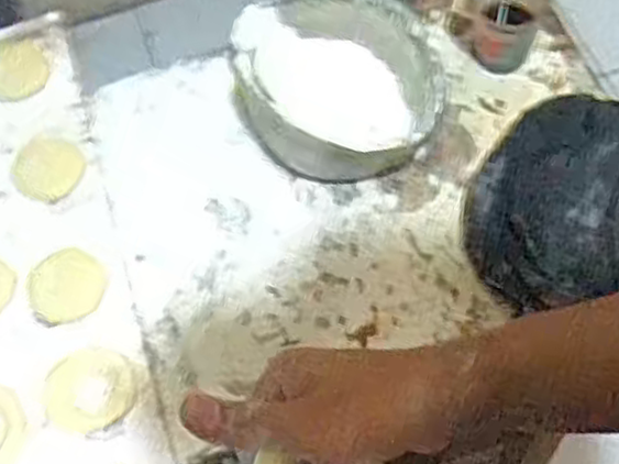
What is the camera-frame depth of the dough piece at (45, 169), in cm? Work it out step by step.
Edge pixels: (11, 169), (85, 169)
Physical span across the view ~ 6.7 cm
Apparent span = 85 - 11 = 74 px
Focal length ~ 810 px
Depth = focal length * physical span / apparent span = 810 * 6.7 / 74 = 73.3 cm
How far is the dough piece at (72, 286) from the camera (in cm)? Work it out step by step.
Edge pixels: (27, 285), (108, 285)
Physical span across the view ~ 6.9 cm
Apparent span = 108 - 27 = 81 px
Depth = focal length * physical span / apparent span = 810 * 6.9 / 81 = 69.0 cm
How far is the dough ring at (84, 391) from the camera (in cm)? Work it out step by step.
Edge pixels: (44, 391), (138, 391)
Physical span across the view ~ 7.6 cm
Apparent span = 138 - 44 = 94 px
Depth = focal length * physical span / apparent span = 810 * 7.6 / 94 = 65.5 cm
